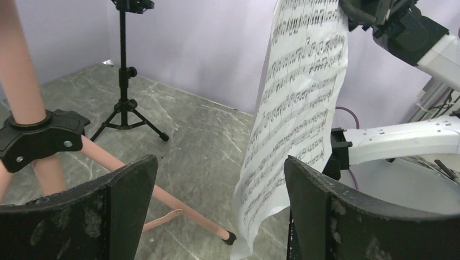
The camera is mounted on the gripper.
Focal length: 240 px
Input: To crop this photo so the pink leg near (91,150) is cut out but the sheet-music page near (308,52) stays in, which side should be trimmed: left or right?
[A] right [B] left
Output: [B]
Input: Is a rightward sweep from the image centre the one that risks meeting the pink leg near (91,150)?
[A] no [B] yes
Output: [A]
Input: Would the sheet-music page near (308,52) survive a crop that discards everything to the right of the gripper?
[A] yes [B] no
Output: [B]
